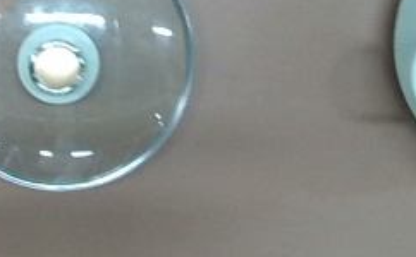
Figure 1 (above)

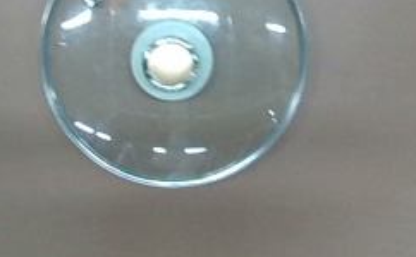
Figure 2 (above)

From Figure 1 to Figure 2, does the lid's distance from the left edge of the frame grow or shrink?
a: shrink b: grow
b

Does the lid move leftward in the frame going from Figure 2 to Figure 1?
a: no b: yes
b

